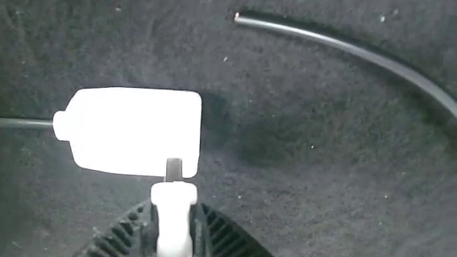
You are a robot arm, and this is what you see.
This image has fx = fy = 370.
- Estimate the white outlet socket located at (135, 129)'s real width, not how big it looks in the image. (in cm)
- Just about 3.2cm.
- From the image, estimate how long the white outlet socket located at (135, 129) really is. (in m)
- Around 0.053m, longest side.
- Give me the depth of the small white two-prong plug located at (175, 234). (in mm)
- The small white two-prong plug located at (175, 234) sits about 124mm away.
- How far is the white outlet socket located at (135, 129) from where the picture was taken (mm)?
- It's roughly 128mm from the lens.
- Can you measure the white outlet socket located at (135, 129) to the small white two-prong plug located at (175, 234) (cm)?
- It comes to 3.9cm.
